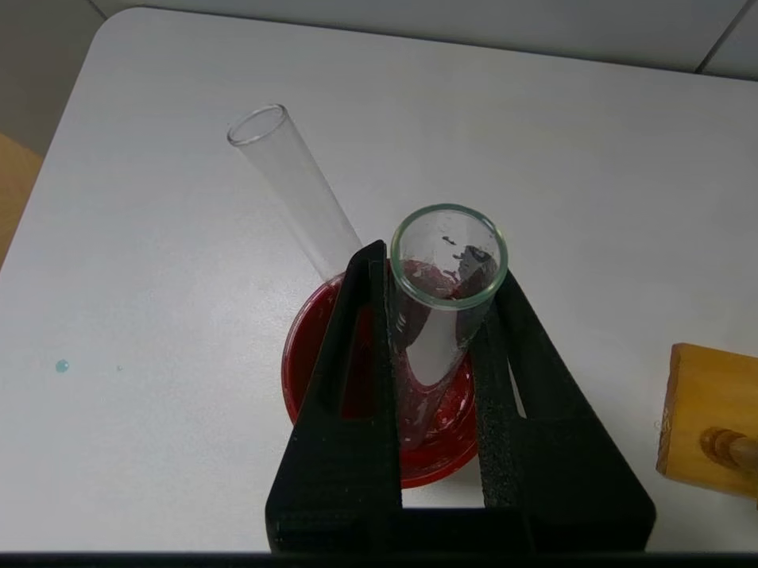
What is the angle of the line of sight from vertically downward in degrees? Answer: 15
